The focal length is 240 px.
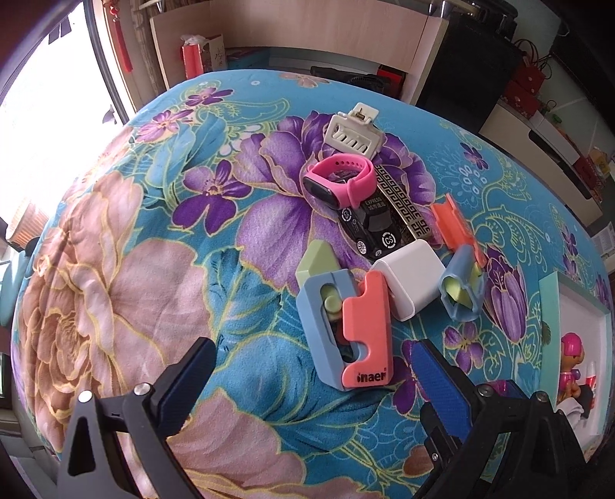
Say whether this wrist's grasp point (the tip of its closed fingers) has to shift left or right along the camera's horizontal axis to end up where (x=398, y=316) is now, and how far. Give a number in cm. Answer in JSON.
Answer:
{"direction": "right", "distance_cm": 5.8}

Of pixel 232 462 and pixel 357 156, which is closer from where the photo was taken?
pixel 232 462

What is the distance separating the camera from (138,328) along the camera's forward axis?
0.128 meters

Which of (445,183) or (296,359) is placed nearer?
(296,359)

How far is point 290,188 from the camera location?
18.5cm

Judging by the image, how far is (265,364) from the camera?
13.2 cm

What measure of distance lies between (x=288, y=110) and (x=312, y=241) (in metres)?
0.186

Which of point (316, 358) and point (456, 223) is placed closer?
point (316, 358)

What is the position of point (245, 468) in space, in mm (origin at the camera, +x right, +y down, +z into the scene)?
(-41, 124, 104)

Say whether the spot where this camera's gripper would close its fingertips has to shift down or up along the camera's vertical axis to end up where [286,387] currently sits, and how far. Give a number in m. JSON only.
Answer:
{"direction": "down", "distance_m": 0.035}

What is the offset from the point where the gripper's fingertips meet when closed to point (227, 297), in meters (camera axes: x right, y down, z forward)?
(-0.054, -0.017, 0.014)

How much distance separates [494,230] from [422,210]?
0.313ft

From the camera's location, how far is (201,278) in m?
0.147

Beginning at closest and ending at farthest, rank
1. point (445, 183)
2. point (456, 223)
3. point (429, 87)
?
point (456, 223)
point (445, 183)
point (429, 87)

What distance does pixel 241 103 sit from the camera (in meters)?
0.233

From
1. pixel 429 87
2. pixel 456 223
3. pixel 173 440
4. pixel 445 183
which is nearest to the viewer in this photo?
pixel 173 440

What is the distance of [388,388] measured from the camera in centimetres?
13.2

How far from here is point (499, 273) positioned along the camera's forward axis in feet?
0.579

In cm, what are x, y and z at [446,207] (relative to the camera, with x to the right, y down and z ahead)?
(11.3, -5.3, 17.0)

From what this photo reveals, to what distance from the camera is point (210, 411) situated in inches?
4.58

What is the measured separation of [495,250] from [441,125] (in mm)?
196

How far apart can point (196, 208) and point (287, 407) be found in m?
0.159

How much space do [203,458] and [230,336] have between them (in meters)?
0.088

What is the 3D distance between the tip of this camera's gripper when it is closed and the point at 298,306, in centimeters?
1.8

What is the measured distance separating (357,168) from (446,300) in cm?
12.2

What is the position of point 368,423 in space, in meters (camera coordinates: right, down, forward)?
(0.035, 0.095, 0.122)

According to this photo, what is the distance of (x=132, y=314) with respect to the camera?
13.0 centimetres
